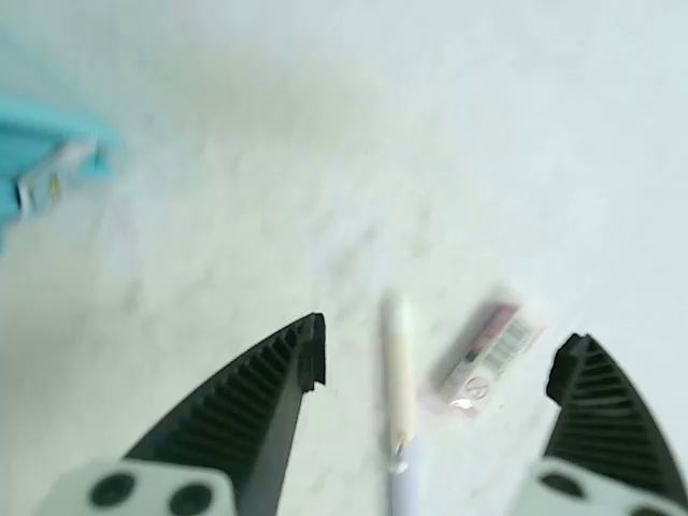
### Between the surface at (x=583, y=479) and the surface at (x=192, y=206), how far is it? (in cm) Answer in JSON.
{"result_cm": 18.6}

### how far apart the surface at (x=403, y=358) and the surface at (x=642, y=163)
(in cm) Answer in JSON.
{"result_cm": 16.1}

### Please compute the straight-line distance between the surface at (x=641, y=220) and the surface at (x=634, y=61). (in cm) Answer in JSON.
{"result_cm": 8.2}

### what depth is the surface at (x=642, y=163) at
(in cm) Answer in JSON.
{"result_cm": 25.6}

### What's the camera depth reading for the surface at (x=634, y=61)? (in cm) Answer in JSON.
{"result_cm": 25.0}

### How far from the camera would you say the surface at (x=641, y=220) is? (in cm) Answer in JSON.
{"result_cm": 25.9}

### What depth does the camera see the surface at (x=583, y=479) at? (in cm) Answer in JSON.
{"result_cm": 7.3}

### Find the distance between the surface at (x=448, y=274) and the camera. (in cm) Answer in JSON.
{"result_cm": 24.2}

